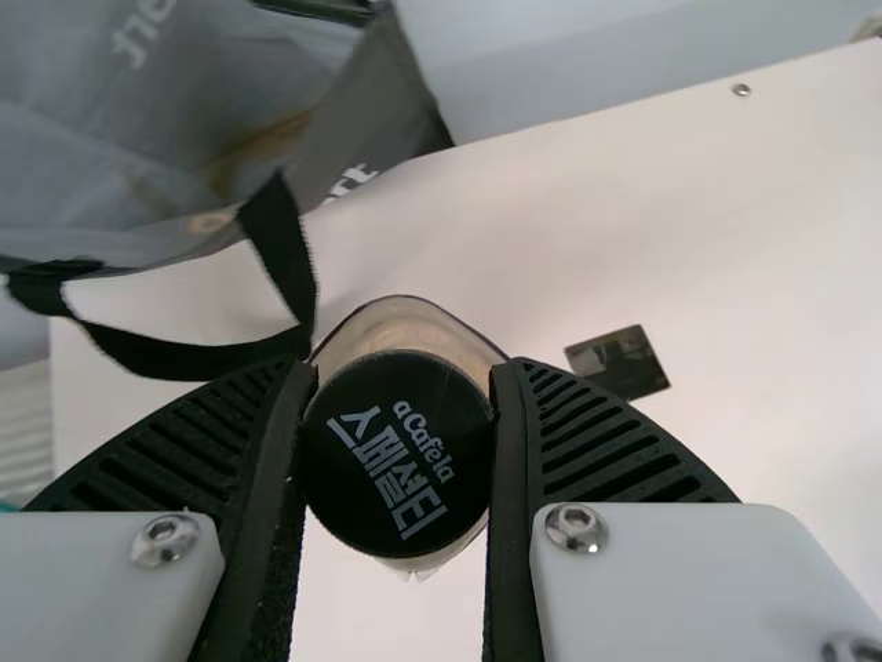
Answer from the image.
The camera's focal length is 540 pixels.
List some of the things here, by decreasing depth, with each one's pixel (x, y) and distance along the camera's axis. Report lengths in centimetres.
- gray bag: [121, 123], 42.9 cm
- small dark square: [624, 363], 38.4 cm

